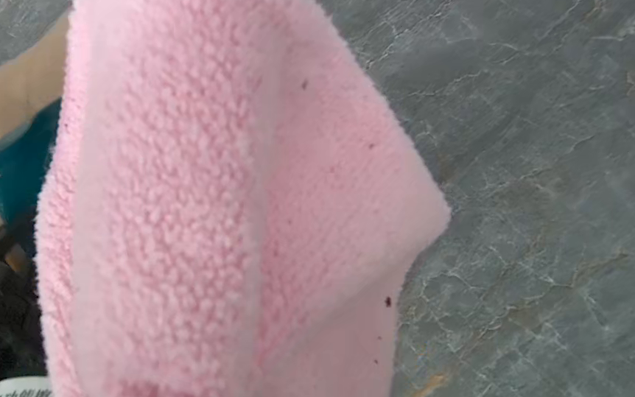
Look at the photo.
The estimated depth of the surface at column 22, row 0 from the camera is 48.3 centimeters.
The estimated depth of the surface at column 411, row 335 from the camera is 32.6 centimeters.
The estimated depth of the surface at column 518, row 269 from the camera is 32.3 centimeters.
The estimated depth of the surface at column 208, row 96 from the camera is 7.7 centimeters.
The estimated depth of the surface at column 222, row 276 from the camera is 7.8 centimeters.
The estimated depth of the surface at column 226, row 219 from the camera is 7.8 centimeters.
